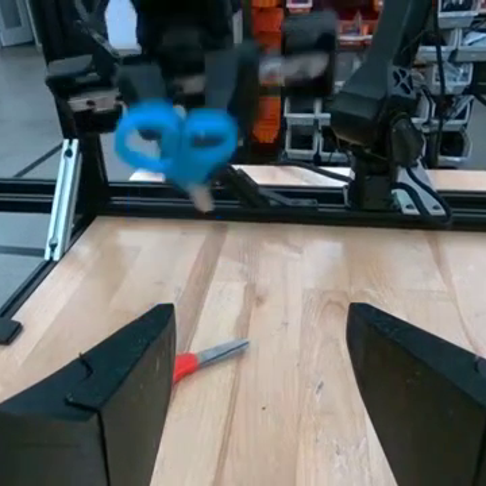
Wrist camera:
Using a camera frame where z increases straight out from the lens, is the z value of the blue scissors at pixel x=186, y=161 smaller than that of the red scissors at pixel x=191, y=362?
yes
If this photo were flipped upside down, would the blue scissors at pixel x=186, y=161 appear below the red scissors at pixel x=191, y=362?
yes
